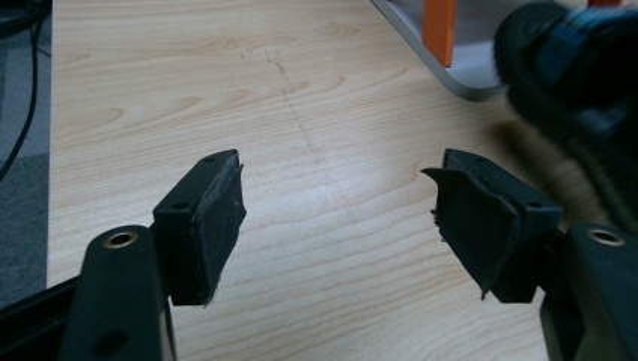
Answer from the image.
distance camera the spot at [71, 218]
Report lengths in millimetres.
172 millimetres

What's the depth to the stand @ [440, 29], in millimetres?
277 millimetres

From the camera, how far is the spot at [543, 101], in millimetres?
172 millimetres

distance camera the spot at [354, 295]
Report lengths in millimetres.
175 millimetres

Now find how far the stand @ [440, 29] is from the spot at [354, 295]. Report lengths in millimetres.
233 millimetres

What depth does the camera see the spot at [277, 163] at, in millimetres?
214 millimetres

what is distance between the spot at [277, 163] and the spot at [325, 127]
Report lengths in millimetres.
49 millimetres

